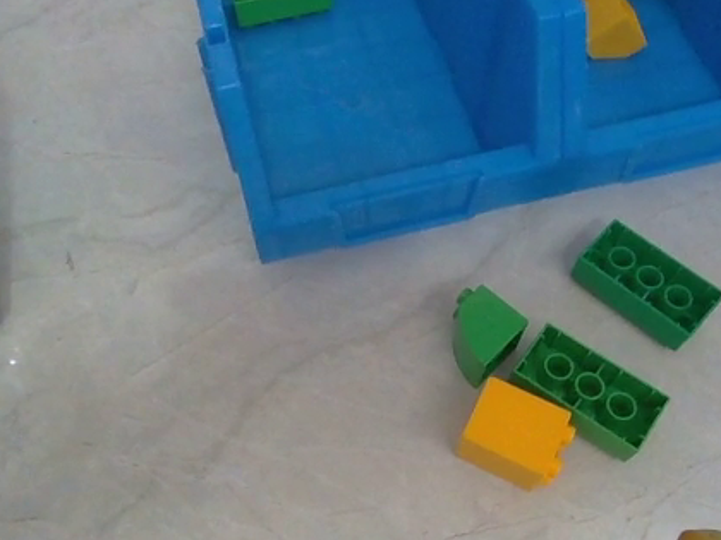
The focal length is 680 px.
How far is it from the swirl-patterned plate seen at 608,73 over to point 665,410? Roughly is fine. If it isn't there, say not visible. not visible
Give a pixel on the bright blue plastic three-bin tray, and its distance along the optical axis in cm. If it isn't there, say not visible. 373,211, 33 cm
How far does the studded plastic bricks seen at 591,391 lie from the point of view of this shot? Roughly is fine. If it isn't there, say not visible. roughly 32 cm
